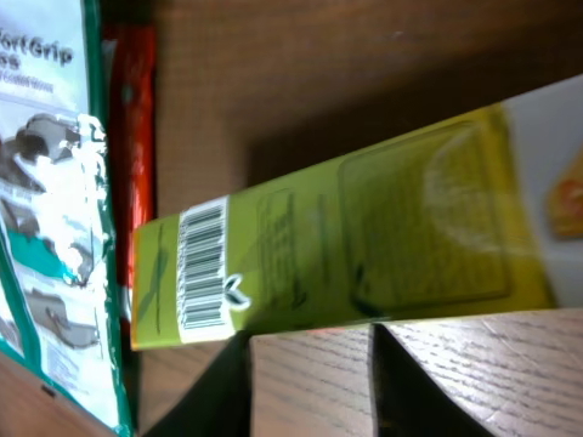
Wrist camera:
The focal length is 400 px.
The straight-line distance between the gripper tips and the barcode at (202, 307) is 1.5 inches.
The camera sees the package at (471, 219) at a depth of 3.3 inches.
To line up with the package at (471, 219), the gripper must shift right.
